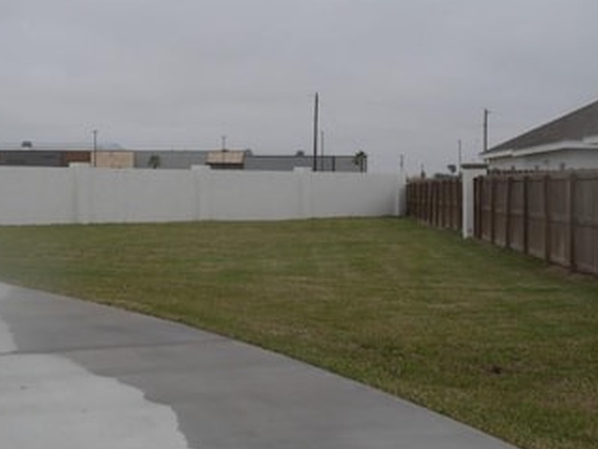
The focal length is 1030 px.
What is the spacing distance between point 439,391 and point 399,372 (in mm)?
742

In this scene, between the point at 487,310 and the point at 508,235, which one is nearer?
the point at 487,310

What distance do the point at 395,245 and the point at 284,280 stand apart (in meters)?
10.1

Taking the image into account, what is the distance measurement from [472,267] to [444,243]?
6.97 meters

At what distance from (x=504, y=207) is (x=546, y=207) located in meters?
4.09

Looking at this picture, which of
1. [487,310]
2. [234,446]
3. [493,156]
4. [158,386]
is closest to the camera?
[234,446]

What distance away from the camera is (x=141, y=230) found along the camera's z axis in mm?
31018

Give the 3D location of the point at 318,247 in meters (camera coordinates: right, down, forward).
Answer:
(0.46, 0.53, 25.19)

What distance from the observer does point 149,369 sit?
7.95m

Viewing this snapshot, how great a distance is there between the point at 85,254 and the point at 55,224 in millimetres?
13115

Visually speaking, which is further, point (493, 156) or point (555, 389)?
point (493, 156)

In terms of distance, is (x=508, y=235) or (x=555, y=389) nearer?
(x=555, y=389)

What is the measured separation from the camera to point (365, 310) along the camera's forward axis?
12.9 m

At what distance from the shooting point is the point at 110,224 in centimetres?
3410

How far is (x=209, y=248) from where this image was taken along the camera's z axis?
23465 millimetres

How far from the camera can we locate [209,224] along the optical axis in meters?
35.3

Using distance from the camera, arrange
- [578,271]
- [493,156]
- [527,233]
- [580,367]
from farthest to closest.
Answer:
[493,156], [527,233], [578,271], [580,367]

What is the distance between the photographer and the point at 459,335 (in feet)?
36.3

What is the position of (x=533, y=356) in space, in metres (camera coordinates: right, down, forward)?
(2.17, 1.21, 9.99)

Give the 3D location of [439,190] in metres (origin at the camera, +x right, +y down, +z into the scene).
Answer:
(4.54, -1.13, 34.13)

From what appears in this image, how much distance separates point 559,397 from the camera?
8.12 metres

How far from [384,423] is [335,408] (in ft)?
1.45

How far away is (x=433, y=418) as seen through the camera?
6.96 meters
